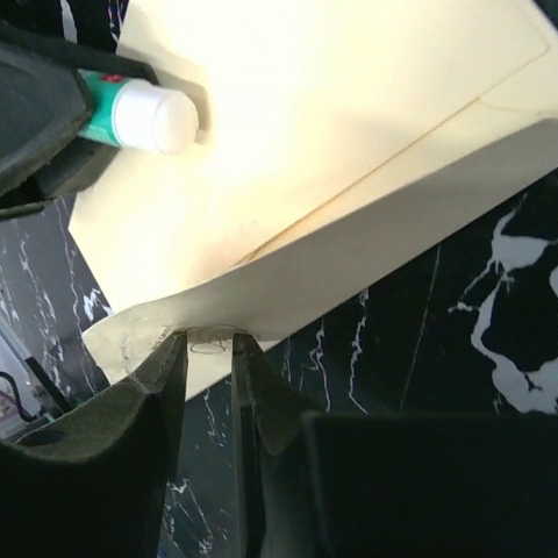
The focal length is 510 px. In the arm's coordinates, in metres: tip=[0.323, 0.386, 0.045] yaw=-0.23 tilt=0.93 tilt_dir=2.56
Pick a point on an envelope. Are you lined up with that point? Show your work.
Envelope: at (393, 109)
Where the gripper would land if it went straight down: (238, 326)
Error right in the image ~ 0.034 m
Error up in the image ~ 0.071 m
Image right, in the arm's axes = (cos(yaw), sin(yaw)) = (cos(-0.23), sin(-0.23)) = (0.974, -0.228)
Image up, in the arm's axes = (-sin(yaw), cos(yaw)) = (0.228, 0.974)
Move = error right * image right + error up * image up = 0.034 * (0.974, -0.228) + 0.071 * (0.228, 0.974) = (0.049, 0.061) m
Target = tip + move = (0.323, 0.386) + (0.049, 0.061) = (0.372, 0.447) m
Distance to move = sqrt(0.049**2 + 0.061**2) = 0.078 m
Lined up (within 0.02 m)? 0.078 >= 0.02, so no
